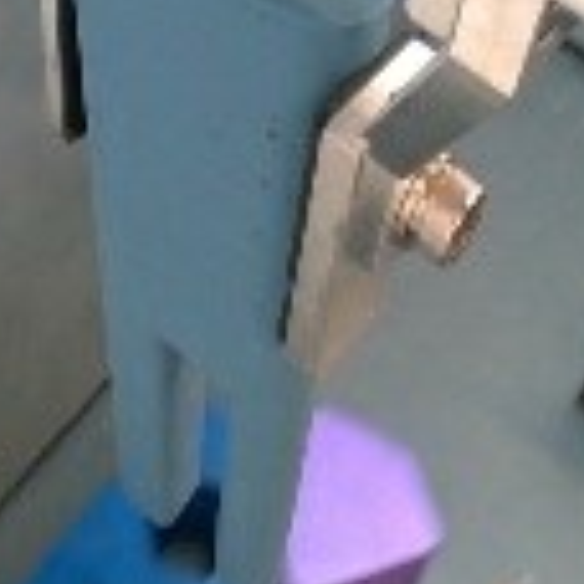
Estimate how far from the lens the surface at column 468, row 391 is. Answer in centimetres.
50.0 centimetres

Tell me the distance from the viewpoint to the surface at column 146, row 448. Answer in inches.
8.6 inches

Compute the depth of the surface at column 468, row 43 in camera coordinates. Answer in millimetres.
98 millimetres

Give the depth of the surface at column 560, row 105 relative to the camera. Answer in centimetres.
63.9 centimetres

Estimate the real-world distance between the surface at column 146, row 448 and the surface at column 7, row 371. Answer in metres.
0.234 metres

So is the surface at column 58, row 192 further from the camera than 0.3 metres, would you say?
yes

